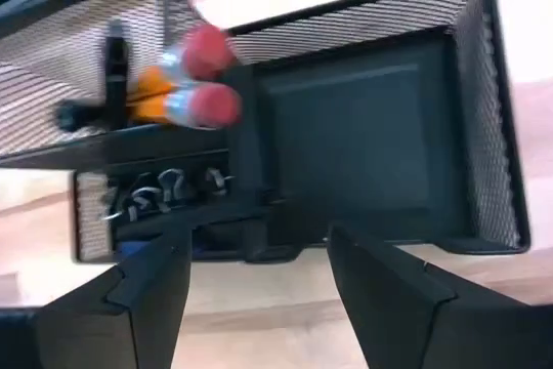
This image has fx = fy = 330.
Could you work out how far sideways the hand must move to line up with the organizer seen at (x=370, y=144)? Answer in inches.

Right: 2.3 inches

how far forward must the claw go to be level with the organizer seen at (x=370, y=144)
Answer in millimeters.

68 millimeters

